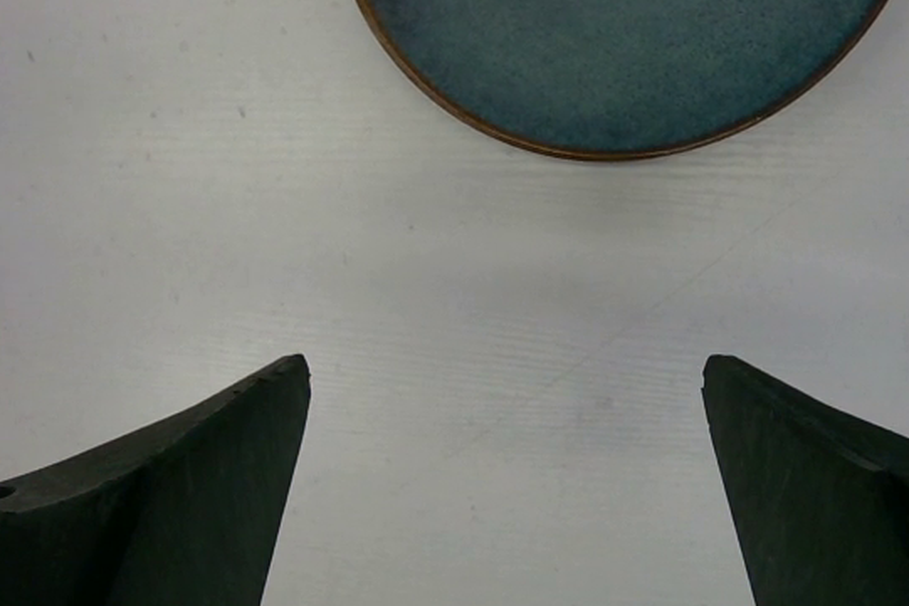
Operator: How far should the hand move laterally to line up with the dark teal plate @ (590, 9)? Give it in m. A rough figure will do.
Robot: 0.03 m to the right
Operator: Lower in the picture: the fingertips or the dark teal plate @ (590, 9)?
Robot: the fingertips
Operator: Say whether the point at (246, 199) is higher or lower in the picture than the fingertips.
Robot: higher
